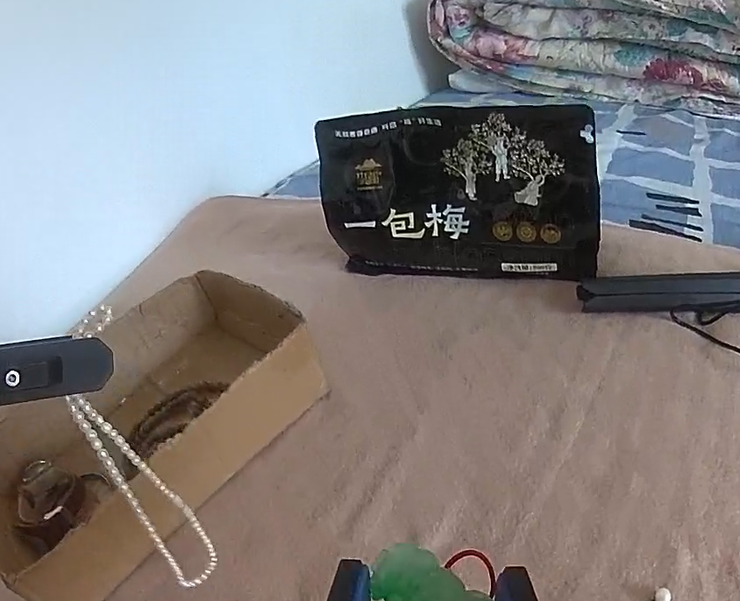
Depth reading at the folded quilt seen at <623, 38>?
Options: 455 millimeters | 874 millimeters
874 millimeters
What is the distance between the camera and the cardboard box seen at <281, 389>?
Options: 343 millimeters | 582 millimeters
343 millimeters
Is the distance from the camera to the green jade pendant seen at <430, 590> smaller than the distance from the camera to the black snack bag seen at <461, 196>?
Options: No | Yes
Yes
